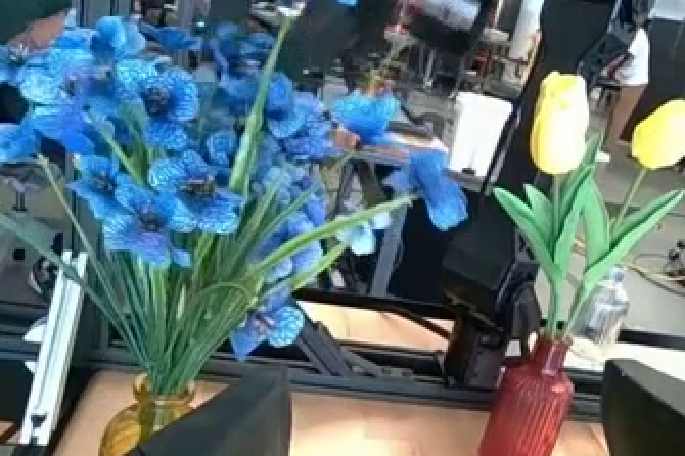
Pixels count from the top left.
**What's the forward offset of the red vase from the fingertips along the tool axis?
Options: 21 in | 15 in**
15 in

**Where's the red vase relative to the claw, left or right?
Options: left | right**
right

**What vertical offset, in the gripper frame, lies between the red vase and the gripper's approach axis?
Options: up by 9 in | down by 9 in**
down by 9 in

